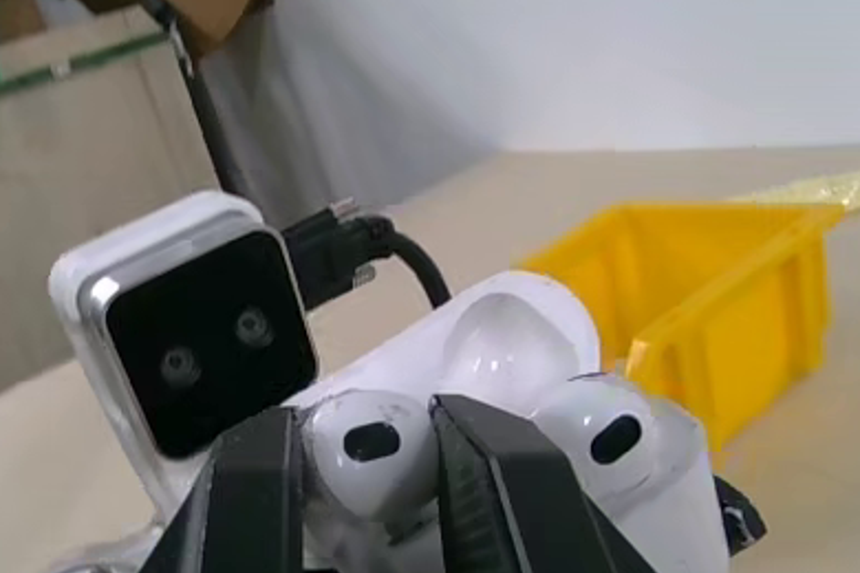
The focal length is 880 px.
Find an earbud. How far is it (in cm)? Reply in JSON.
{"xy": [594, 415], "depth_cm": 10.4}
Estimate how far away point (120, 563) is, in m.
0.237
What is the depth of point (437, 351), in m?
0.121
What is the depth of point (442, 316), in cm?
12.4
